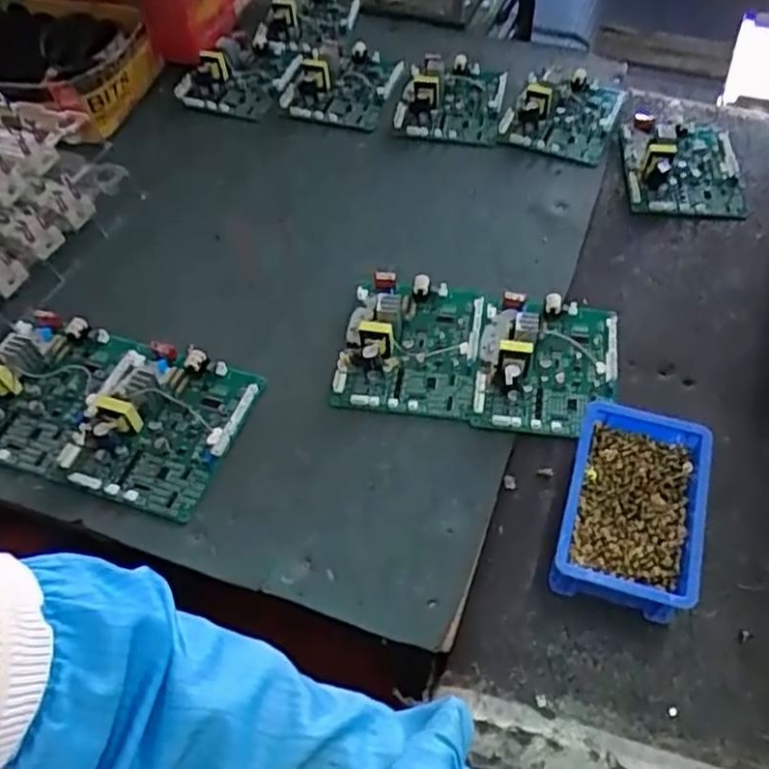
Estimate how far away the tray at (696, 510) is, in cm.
54.4
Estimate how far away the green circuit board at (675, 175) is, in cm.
79.9
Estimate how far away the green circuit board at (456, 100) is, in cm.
82.4
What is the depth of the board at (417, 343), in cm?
65.1
